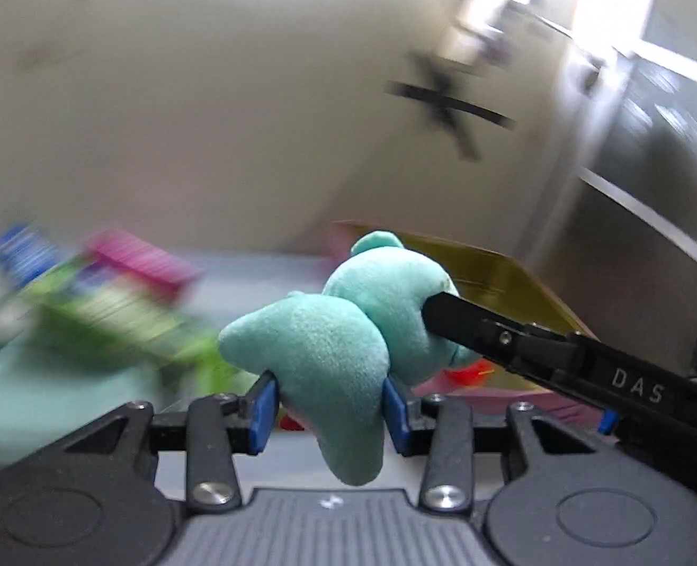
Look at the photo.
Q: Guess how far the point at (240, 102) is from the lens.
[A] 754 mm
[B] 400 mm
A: B
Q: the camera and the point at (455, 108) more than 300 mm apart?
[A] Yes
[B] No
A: A
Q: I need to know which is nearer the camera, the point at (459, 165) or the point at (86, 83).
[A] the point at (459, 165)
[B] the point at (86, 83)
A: B
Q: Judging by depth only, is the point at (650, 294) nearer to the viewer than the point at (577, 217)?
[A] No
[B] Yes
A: B
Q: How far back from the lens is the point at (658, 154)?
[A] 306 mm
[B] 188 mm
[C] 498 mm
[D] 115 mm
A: C
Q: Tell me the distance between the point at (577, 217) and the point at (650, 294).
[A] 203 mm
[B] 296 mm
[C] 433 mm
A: A
